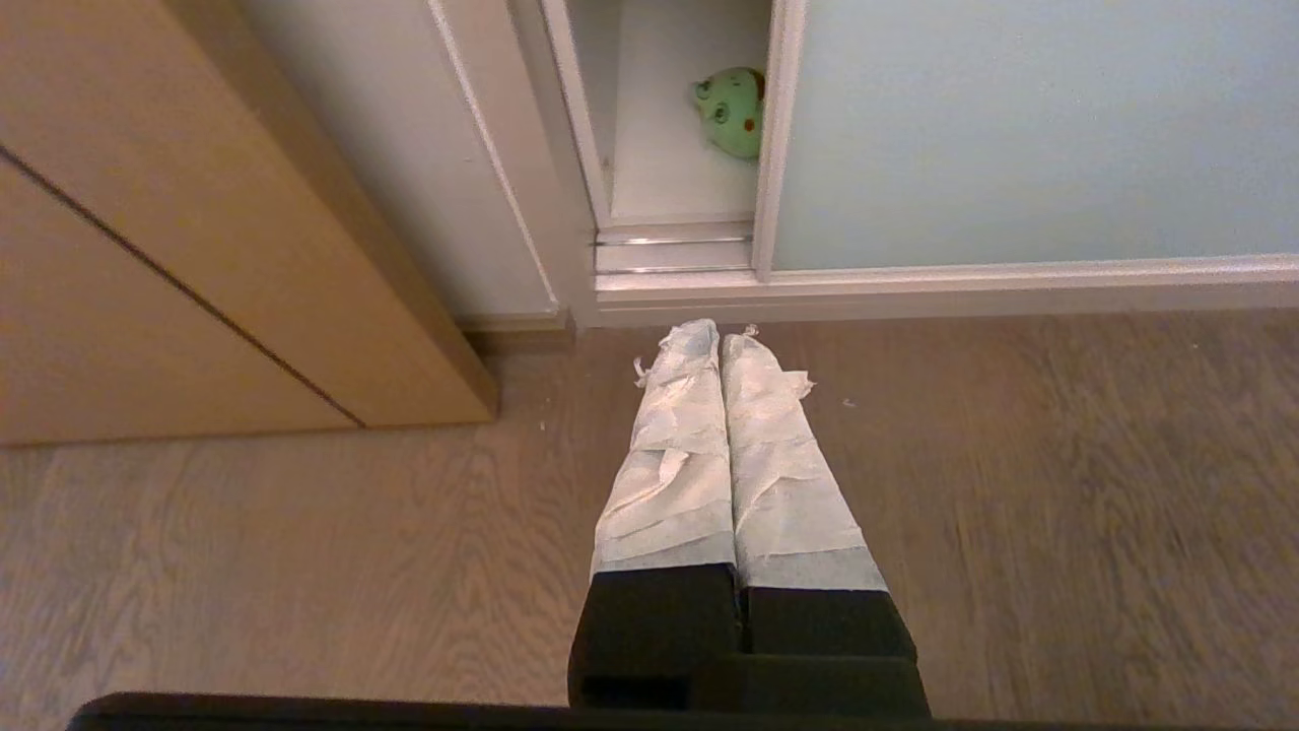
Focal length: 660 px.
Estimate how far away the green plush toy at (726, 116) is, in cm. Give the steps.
Actual size: about 10.4 cm
Edges: (724, 154), (730, 67)
Apparent size = sqrt((730 - 724)^2 + (154 - 67)^2) = 87 px
Depth = focal length * actual size / apparent size = 660 * 10.4 / 87 = 78.9 cm
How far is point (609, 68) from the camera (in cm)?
84.8
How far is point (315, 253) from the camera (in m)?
0.475
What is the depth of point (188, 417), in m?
0.754
